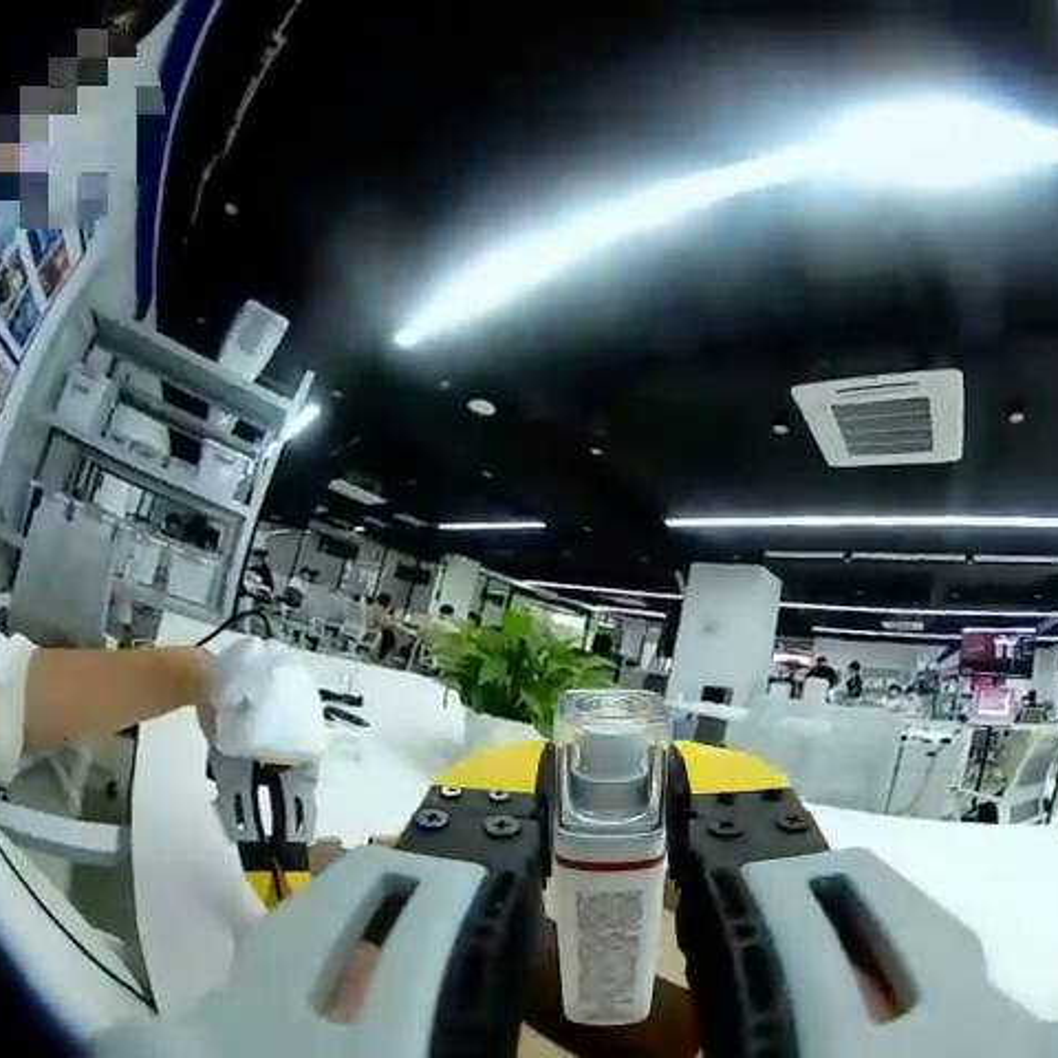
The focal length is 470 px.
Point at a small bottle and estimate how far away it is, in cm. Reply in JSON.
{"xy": [613, 825], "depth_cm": 9.3}
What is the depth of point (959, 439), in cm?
205.1
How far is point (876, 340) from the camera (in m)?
1.88
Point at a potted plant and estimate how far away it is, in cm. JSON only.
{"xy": [510, 671], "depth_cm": 80.0}
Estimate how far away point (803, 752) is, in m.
1.04
